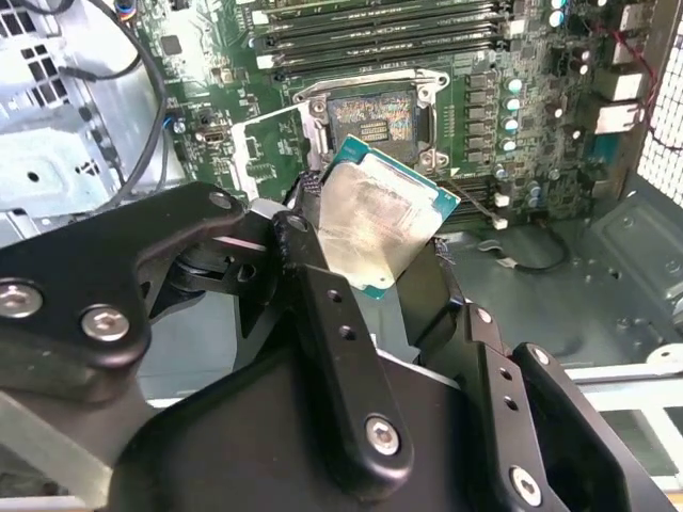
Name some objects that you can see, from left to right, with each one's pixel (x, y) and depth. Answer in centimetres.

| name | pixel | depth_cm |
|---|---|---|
| black cable | [72, 72] | 27.8 |
| black cable | [161, 182] | 33.4 |
| black RAM slot | [379, 33] | 25.7 |
| metal CPU socket | [386, 122] | 28.7 |
| black RAM slot | [415, 58] | 26.5 |
| black cable | [488, 245] | 32.1 |
| green computer motherboard | [523, 106] | 28.1 |
| red wire | [617, 36] | 24.1 |

